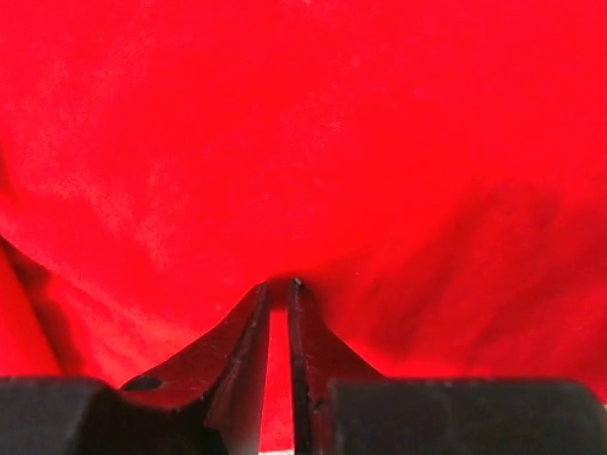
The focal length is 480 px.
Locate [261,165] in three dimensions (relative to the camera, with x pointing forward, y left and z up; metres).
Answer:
(0.130, 0.011, 0.017)

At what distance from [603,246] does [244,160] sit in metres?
0.092

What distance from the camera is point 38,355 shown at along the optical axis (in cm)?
18.6

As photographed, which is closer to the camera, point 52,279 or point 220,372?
point 220,372

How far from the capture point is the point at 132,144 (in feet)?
0.451

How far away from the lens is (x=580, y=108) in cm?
10.2

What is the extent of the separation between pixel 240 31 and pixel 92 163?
0.063 metres

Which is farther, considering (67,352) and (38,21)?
(67,352)

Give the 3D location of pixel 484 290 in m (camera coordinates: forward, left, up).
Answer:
(0.128, -0.048, -0.017)

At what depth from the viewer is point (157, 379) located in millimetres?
77

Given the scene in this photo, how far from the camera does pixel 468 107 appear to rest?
0.358 ft

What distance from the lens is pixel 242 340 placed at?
0.104m

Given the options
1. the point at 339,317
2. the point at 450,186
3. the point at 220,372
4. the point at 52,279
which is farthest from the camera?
the point at 52,279

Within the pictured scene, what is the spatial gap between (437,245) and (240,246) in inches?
2.22

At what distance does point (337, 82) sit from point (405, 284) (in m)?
0.057

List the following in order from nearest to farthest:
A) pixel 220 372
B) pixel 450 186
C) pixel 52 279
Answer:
pixel 220 372 → pixel 450 186 → pixel 52 279

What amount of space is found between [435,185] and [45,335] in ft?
0.533

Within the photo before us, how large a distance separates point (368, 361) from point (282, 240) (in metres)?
0.057

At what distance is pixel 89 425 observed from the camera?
0.040m

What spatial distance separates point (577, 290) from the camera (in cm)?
12.2

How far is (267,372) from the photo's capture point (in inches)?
6.54

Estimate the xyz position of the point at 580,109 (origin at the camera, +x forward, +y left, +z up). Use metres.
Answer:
(0.102, -0.059, 0.025)

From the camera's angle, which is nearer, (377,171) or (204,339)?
(204,339)
